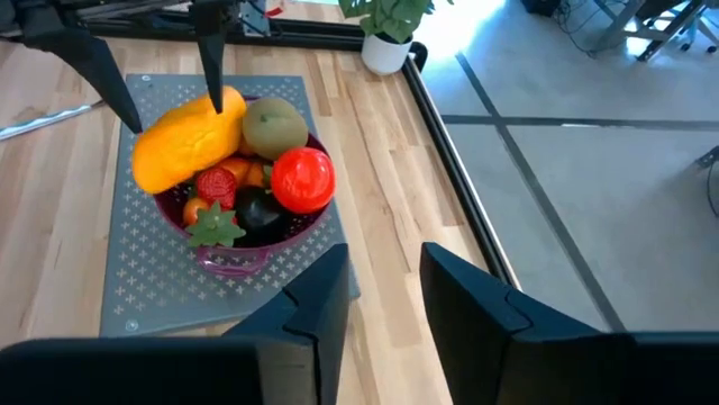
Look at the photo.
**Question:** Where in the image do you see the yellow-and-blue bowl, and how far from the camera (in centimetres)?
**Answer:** I can't find the yellow-and-blue bowl in this picture.

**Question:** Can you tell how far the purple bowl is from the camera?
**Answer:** 27.4 cm

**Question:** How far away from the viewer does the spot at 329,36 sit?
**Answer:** 79.8 cm

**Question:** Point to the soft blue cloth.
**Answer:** I don't see the soft blue cloth anywhere in the frame.

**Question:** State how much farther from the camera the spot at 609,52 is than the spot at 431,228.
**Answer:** 263.6 cm

